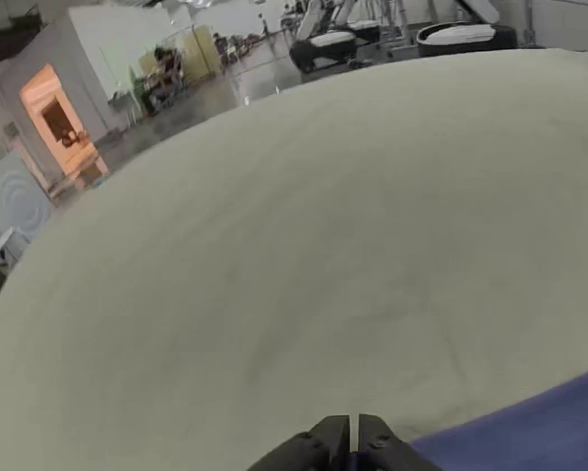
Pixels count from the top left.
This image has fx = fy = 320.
1. The spot at (568,112) is how far from the camera, in centimetres?
~24.8 cm.
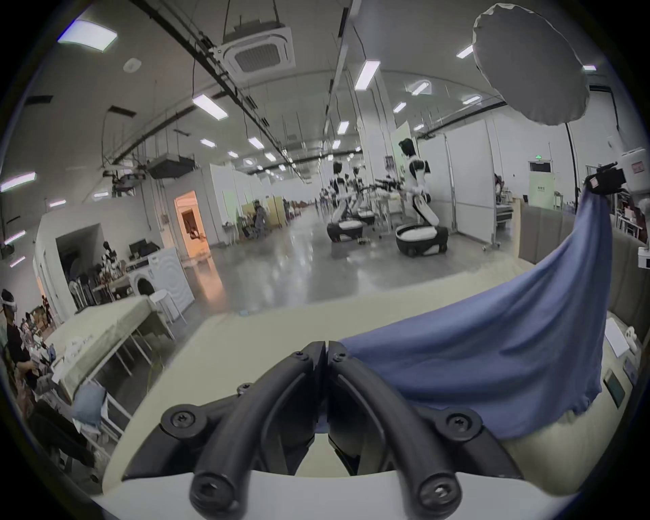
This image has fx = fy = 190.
2. The spot at (479,167) is how far from the camera, in centimetres?
~192.4 cm.
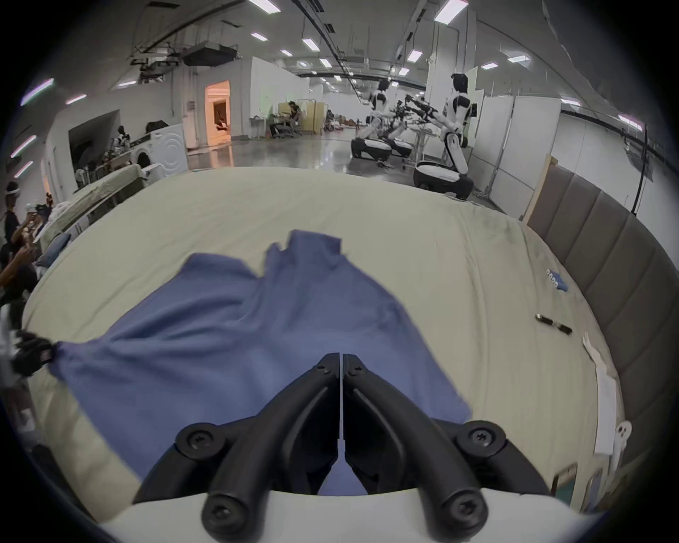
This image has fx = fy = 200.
3. The spot at (273,252) is how far from the camera, in centimetres?
~32.6 cm.
